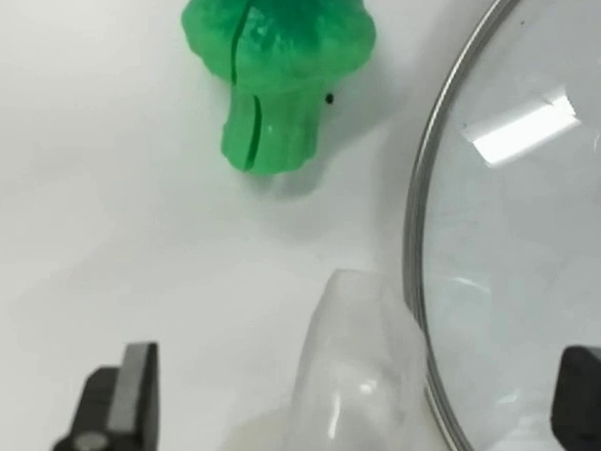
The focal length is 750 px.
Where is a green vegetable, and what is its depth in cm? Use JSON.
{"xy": [279, 29], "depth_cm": 18.6}
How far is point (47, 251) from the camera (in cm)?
26.0
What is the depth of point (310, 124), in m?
0.217
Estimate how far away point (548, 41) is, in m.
0.222
